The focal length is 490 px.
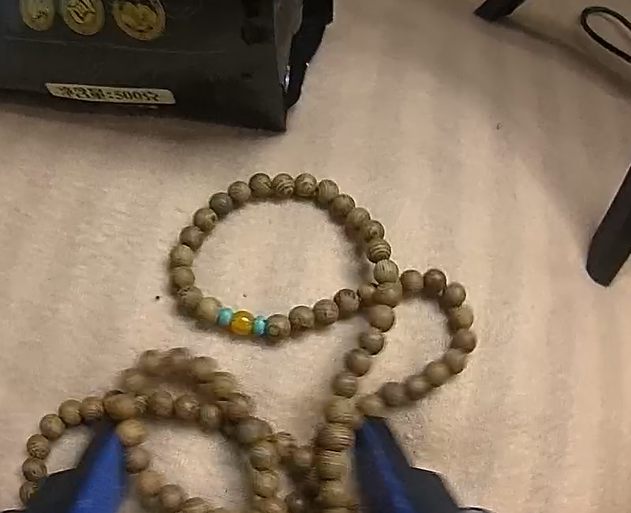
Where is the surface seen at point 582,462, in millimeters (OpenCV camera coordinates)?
(79, 56, 116)

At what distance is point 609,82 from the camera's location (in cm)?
19.0

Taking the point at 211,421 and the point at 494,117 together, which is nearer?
the point at 211,421

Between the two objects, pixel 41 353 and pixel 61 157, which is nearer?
pixel 41 353

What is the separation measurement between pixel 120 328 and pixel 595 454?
14.1 cm

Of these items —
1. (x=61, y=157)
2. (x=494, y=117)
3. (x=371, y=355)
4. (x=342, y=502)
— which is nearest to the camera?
(x=342, y=502)

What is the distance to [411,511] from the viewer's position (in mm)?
78

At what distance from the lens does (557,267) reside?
0.469 feet

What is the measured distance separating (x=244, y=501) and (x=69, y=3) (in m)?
0.14

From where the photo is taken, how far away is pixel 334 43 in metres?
0.18

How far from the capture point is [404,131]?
0.16 meters

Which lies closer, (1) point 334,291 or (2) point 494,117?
(1) point 334,291

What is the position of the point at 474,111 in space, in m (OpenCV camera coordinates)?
(0.060, -0.054, 0.168)

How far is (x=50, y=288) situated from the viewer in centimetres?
12.4

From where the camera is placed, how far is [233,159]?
5.80 inches

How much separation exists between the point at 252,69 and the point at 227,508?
115 mm

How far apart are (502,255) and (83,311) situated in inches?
4.87

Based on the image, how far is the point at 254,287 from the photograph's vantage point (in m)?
0.13

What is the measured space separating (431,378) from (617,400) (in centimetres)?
6.7

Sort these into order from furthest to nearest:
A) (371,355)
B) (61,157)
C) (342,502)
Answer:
1. (61,157)
2. (371,355)
3. (342,502)

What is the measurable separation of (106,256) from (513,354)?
0.12 metres

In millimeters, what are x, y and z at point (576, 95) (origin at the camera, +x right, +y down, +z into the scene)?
(115, -71, 182)

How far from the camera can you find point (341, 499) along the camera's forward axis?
100 mm
